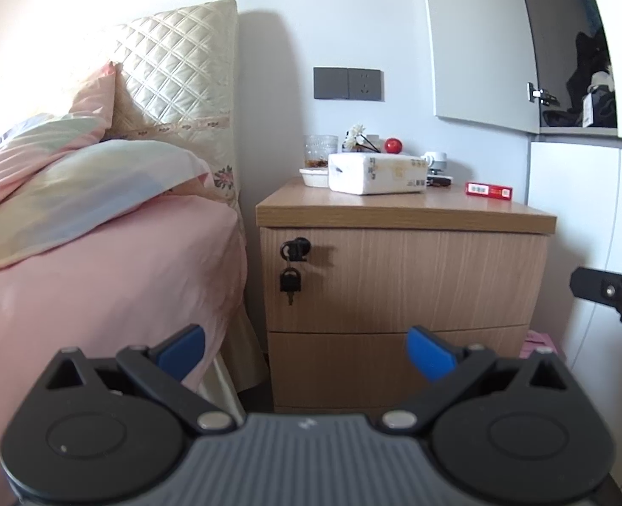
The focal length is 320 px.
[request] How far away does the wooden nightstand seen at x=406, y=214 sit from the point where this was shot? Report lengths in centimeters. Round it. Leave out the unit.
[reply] 36
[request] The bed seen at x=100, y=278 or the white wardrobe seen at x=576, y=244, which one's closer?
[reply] bed
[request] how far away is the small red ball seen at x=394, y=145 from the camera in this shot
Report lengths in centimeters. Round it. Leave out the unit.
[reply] 51
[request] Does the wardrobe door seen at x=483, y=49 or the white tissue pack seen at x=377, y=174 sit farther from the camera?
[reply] wardrobe door
